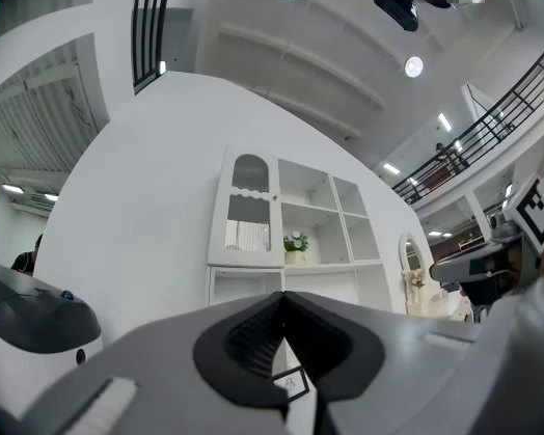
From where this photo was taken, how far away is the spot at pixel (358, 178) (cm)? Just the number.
173.6
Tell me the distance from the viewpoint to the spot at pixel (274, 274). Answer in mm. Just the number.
661
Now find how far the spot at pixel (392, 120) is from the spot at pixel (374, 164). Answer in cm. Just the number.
174.9
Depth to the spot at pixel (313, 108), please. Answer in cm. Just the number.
434.3
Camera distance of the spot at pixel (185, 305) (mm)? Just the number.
624
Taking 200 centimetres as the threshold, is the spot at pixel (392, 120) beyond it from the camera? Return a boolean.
true
